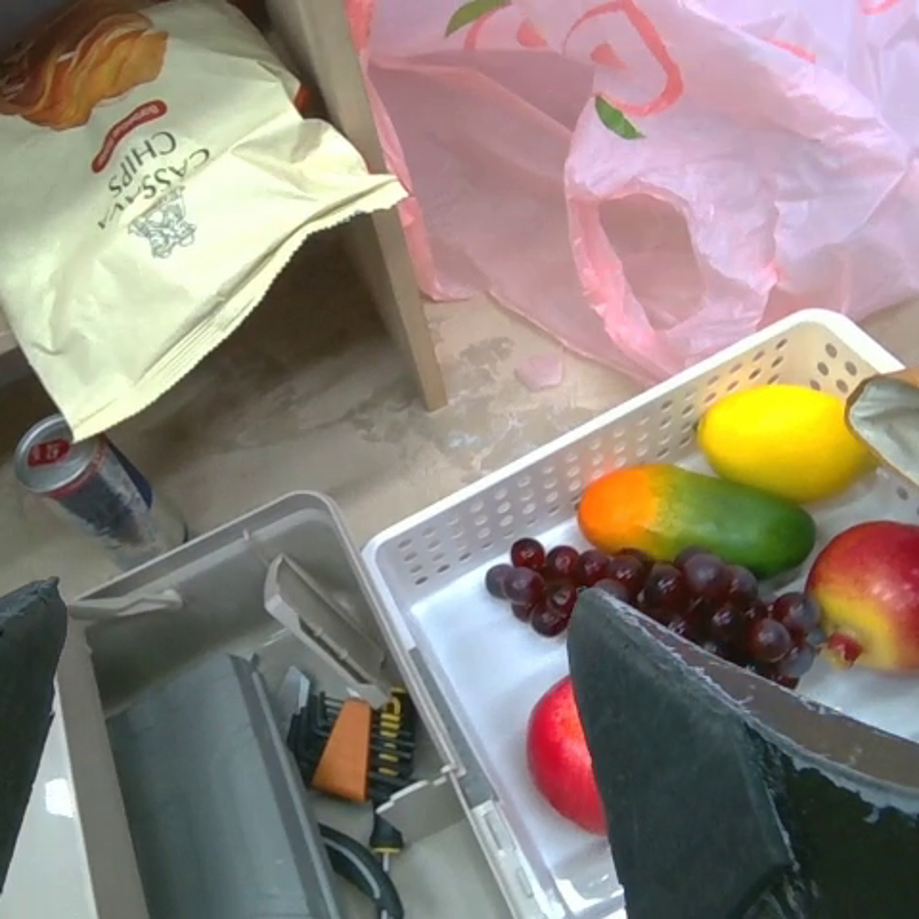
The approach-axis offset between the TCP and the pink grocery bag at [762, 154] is 0.321 metres.
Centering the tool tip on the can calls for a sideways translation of 0.141 metres left.
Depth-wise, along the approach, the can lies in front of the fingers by 0.220 metres.
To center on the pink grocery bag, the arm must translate right.
